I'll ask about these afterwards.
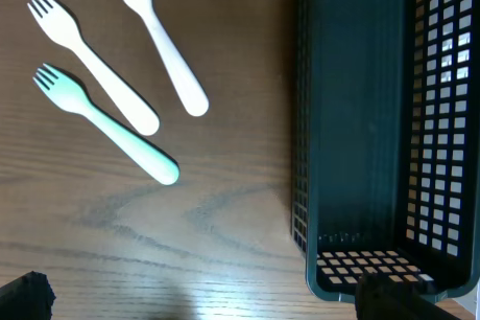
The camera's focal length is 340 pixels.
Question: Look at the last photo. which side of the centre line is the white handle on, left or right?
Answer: left

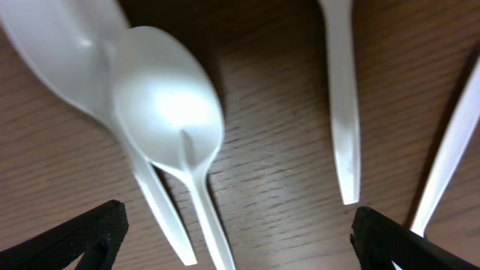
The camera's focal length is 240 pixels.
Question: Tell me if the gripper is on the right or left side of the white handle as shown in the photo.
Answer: left

